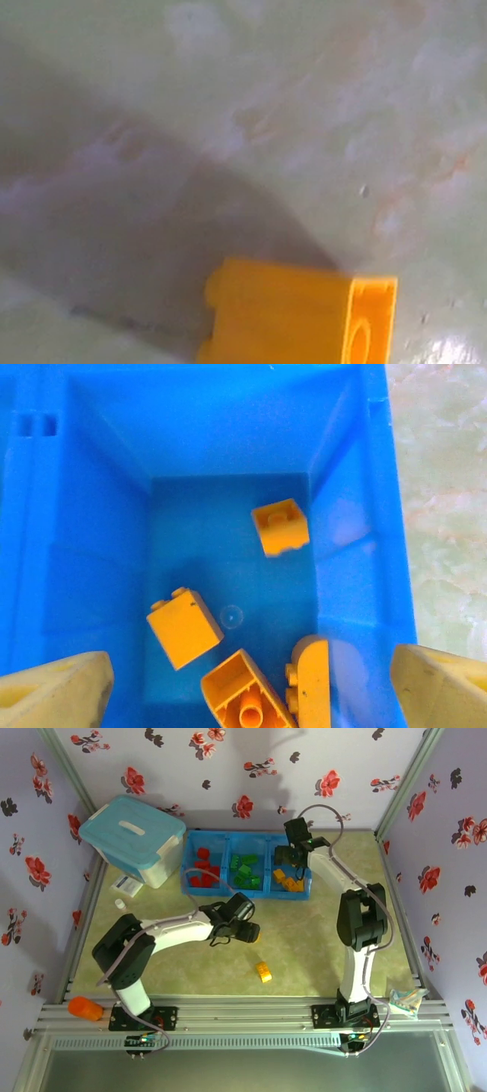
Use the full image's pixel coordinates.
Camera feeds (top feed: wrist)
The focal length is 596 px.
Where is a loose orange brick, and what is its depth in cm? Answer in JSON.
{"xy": [298, 346], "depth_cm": 11.4}
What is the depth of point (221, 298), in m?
0.123
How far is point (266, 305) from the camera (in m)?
0.117
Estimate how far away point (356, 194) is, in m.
0.145
